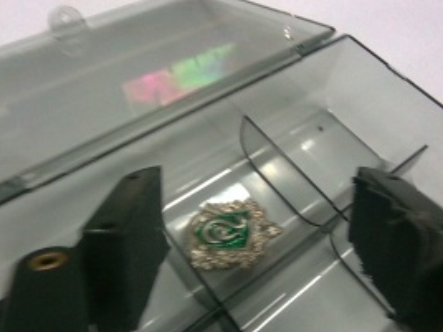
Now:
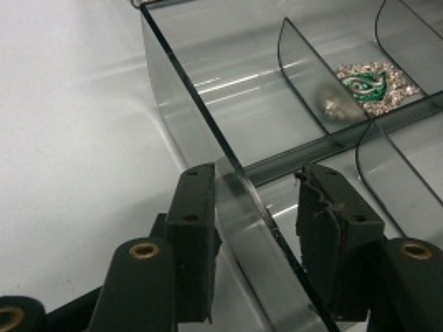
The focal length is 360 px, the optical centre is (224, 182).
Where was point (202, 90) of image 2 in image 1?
hidden
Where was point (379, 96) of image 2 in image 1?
[243, 241]
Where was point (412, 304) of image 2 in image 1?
on the gripper
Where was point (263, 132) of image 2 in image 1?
hidden
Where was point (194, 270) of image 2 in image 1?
on the gripper
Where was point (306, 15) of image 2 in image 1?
[171, 138]
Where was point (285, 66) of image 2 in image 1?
hidden
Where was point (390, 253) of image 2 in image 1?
on the gripper
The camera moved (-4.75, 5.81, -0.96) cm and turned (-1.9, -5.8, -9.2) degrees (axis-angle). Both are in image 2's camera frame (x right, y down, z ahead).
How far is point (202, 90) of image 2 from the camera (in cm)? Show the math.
Same point in image 1: hidden, so can't triangulate
Depth ≈ 15.8 cm
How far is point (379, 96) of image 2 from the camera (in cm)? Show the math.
Same point in image 1: (243, 241)
Lens distortion: small
Without the rotation = (243, 241) rotated by (1.9, 5.8, 9.2) degrees = (271, 235)
Shift in y = 235 - 96 = 139 px
Pixels from centre = 235 - 182 = 53 px
Depth = (focal length · move down - pixels from centre · move ahead) / shift = (360 · 5.81 - 53 · (-0.96)) / 139 = (2091.6 - (-50.88)) / 139 = 2142.48 / 139 = 15.4 cm
